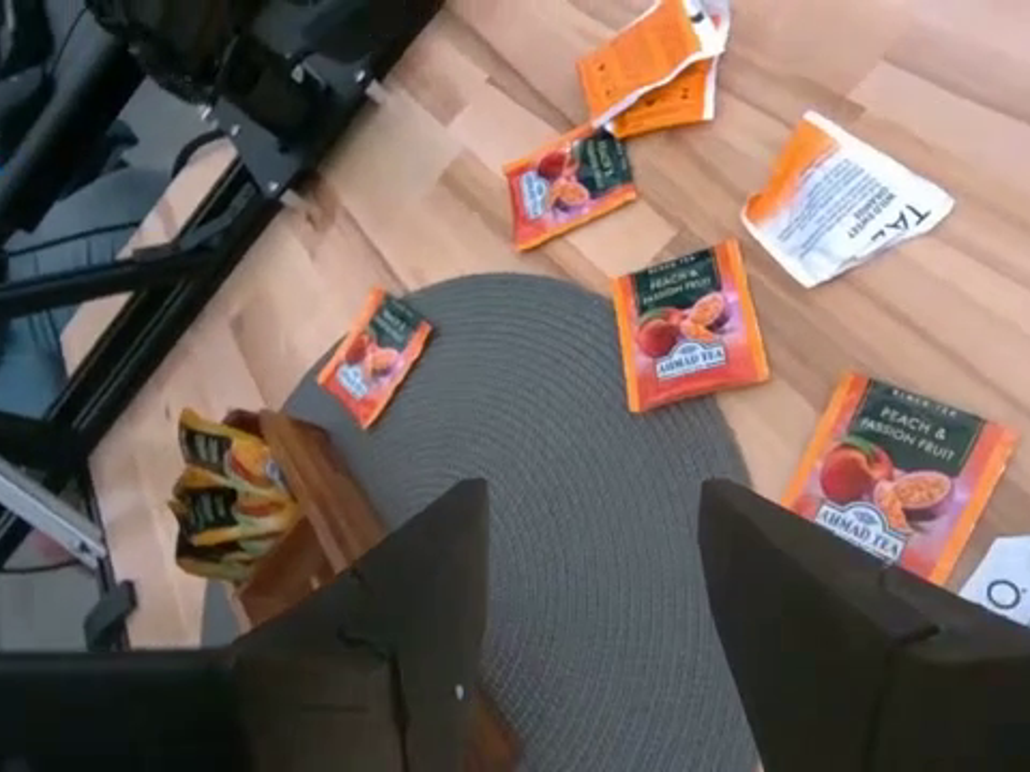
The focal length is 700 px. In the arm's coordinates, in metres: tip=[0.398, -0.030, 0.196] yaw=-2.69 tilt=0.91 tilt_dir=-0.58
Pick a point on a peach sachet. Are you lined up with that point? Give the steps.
Peach sachet: at (895, 474)
Spot straight below the gripper: (851, 602)
Offset right in the picture: about 0.024 m
Offset up in the picture: about 0.046 m
Picture right, in the arm's axes = (cos(yaw), sin(yaw)) = (cos(-2.69), sin(-2.69)) = (-0.900, -0.436)
Picture up, in the arm's axes = (-sin(yaw), cos(yaw)) = (0.436, -0.900)
Move = offset right * picture right + offset up * picture up = 0.024 * (-0.900, -0.436) + 0.046 * (0.436, -0.900) = (-0.002, -0.052) m
New position = tip + move = (0.398, -0.030) + (-0.002, -0.052) = (0.396, -0.082) m
Length of the move = sqrt((-0.002)^2 + (-0.052)^2) = 0.052 m
Lined up (within 0.02 m)? 0.052 >= 0.02, so no
